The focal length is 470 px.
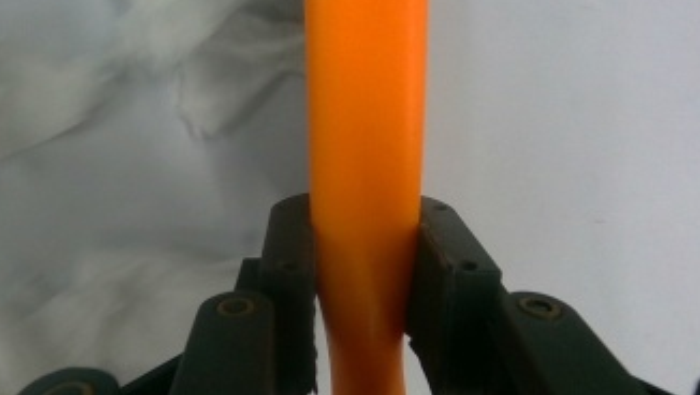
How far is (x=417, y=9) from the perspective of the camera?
0.083 m

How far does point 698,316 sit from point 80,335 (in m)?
0.244

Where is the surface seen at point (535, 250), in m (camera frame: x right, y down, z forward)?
(0.069, 0.020, 0.180)

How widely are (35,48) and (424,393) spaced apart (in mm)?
168

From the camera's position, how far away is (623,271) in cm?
19.5

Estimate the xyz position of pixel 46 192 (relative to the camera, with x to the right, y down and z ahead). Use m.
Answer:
(-0.086, -0.002, 0.125)

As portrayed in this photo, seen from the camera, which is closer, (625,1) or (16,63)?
(16,63)

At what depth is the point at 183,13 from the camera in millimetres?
132

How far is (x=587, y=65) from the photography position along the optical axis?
0.586ft

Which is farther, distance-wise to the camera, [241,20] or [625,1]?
[625,1]

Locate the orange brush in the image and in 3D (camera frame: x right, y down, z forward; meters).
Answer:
(363, 112), at (0.002, -0.015, 0.084)

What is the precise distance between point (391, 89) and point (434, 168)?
0.272ft

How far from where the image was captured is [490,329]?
0.076 meters

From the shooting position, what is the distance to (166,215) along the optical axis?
136 millimetres

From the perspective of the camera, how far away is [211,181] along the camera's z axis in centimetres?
13.9

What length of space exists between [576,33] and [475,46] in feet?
0.137

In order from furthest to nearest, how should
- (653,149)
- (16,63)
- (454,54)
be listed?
(653,149)
(454,54)
(16,63)

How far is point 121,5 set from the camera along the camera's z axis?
12.8cm
